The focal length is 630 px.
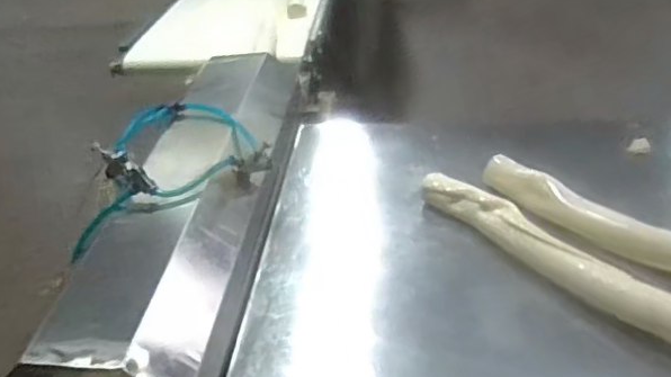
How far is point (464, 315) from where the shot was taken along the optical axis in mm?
740

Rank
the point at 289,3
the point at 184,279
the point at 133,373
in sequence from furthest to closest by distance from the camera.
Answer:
1. the point at 289,3
2. the point at 184,279
3. the point at 133,373

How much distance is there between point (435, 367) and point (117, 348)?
33.4 cm

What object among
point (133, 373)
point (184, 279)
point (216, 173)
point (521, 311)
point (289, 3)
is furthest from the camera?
point (289, 3)

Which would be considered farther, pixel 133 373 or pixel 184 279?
pixel 184 279

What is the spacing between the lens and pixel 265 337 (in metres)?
0.709

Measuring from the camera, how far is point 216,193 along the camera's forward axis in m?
0.792

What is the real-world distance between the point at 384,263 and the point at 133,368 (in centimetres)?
37.5

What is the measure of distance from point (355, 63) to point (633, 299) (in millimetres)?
1817

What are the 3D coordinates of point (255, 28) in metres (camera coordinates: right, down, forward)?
(-0.192, -0.376, 1.449)

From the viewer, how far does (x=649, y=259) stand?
2.579ft

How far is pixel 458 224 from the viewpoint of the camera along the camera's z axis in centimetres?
84.6

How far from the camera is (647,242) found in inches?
30.91

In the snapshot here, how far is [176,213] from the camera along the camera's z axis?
73.7 cm

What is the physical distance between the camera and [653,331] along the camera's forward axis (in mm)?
685

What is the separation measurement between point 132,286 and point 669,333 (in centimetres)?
54.6

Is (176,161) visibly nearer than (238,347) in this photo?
No

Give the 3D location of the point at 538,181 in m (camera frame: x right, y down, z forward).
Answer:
(0.261, -0.010, 0.855)

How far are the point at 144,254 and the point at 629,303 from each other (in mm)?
516

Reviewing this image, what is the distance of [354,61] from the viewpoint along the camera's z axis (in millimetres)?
2384

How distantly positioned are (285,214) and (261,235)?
0.070 m

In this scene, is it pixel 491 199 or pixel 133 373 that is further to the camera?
pixel 491 199

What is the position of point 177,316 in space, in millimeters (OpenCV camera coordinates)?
(-162, 131, 628)
